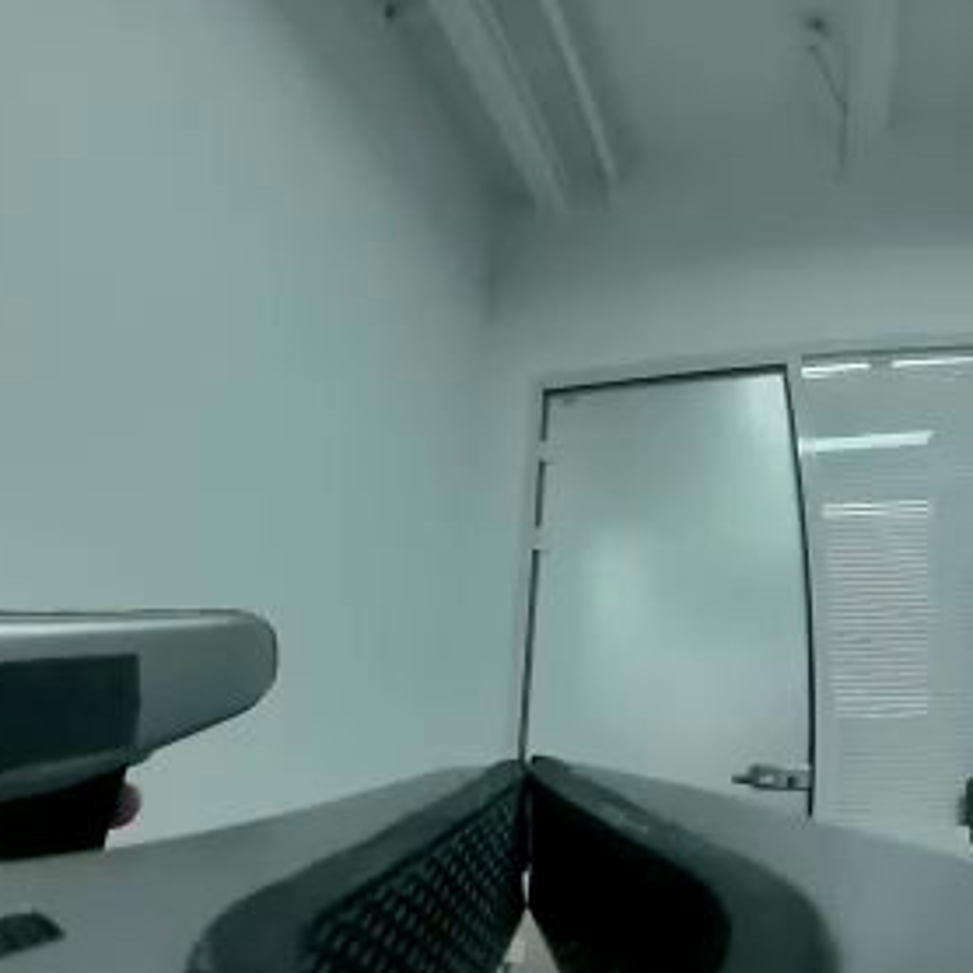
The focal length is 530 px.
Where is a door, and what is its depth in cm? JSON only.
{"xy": [666, 593], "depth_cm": 161.8}
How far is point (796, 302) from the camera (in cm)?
173.5
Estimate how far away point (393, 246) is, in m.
1.577
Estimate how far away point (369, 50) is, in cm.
144.6
